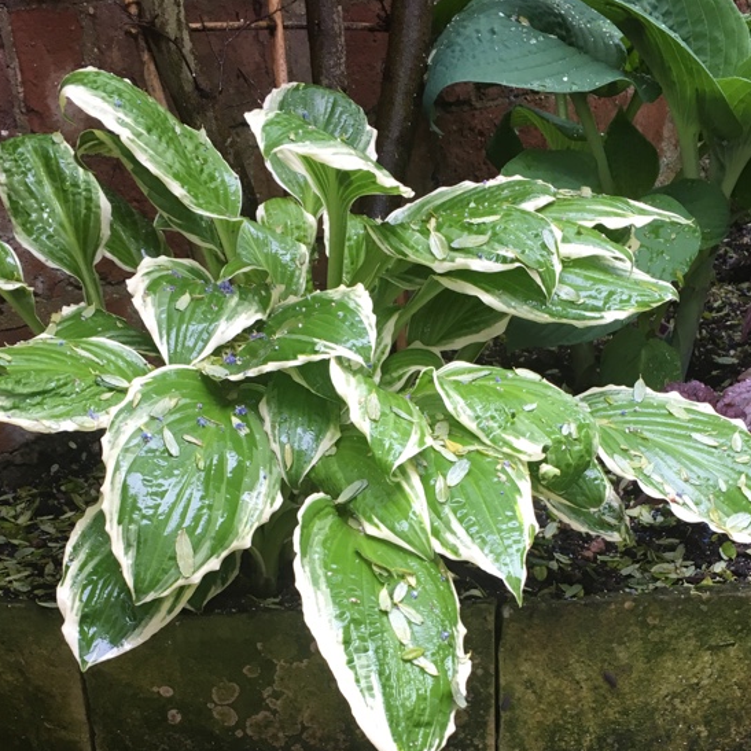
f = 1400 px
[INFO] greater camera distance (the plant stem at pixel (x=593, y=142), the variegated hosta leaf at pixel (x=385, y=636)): The plant stem.
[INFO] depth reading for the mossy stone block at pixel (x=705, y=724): 741 millimeters.
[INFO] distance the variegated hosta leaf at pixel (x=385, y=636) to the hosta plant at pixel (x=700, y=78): 368 millimeters.
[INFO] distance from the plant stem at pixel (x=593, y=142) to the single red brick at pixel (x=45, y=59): 338 millimeters.
